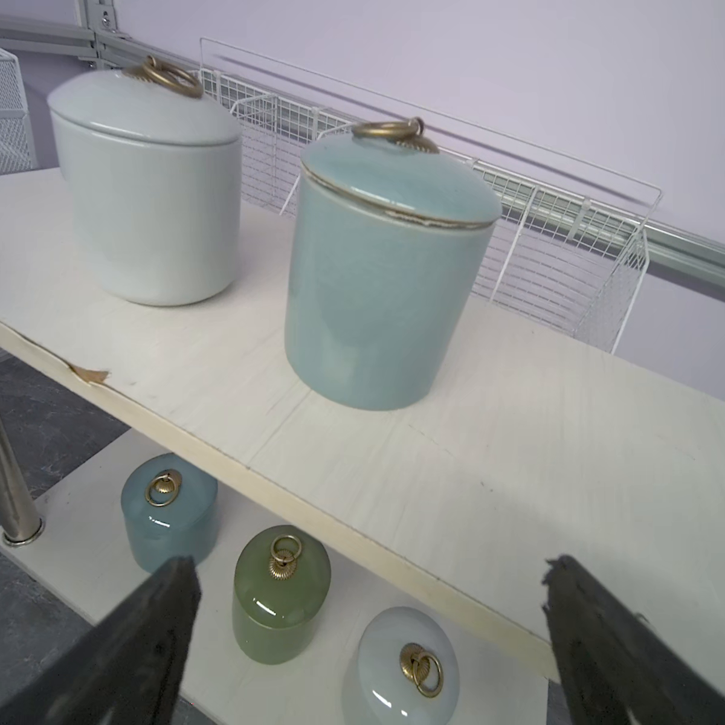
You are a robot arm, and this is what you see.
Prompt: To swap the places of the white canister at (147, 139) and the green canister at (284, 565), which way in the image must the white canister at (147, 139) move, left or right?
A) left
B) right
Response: B

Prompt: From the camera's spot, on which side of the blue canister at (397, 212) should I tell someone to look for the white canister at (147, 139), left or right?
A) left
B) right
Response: A

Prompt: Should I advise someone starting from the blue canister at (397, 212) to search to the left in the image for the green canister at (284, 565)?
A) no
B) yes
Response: B

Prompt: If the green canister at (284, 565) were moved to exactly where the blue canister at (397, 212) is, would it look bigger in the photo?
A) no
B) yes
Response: B

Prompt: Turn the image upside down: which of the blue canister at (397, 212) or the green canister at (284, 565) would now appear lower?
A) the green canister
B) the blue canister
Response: B

